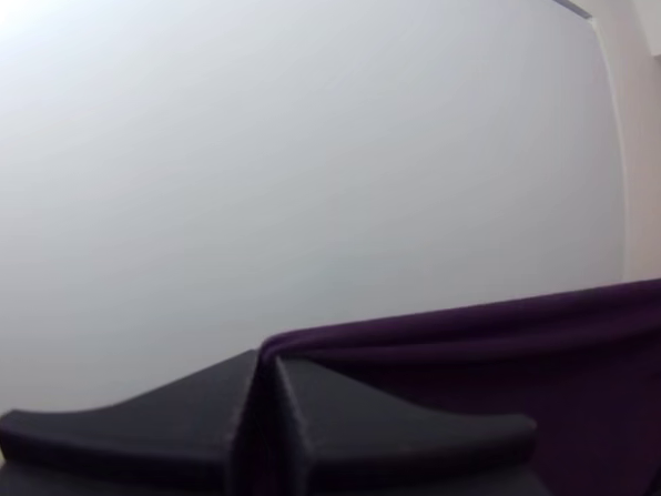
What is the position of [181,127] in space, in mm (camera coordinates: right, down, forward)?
(-176, -149, 422)

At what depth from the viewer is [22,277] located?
361 mm

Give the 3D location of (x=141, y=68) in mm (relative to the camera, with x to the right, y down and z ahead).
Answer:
(-232, -236, 409)

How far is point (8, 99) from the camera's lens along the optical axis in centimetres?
35.3

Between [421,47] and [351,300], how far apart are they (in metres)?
0.39

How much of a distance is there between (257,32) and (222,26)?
1.93 inches

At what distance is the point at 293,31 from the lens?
18.31 inches

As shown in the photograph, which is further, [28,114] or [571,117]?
[571,117]

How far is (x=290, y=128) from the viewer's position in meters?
0.46

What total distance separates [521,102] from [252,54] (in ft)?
1.47

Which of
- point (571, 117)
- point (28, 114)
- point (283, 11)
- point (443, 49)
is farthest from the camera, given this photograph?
point (571, 117)

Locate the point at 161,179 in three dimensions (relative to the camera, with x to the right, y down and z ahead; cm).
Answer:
(-19.7, -8.3, 41.5)

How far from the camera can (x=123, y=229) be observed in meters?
0.40

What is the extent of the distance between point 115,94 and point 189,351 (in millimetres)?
336

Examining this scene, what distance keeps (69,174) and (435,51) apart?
548 mm

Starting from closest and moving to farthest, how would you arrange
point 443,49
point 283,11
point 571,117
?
point 283,11
point 443,49
point 571,117

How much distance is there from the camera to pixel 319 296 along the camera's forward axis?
0.46 metres

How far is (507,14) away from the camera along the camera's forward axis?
582 mm

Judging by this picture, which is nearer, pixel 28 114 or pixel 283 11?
pixel 28 114

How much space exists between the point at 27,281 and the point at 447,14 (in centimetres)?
74.4

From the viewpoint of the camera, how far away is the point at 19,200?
1.182ft

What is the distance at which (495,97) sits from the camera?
0.55 m

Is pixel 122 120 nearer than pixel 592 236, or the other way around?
pixel 122 120
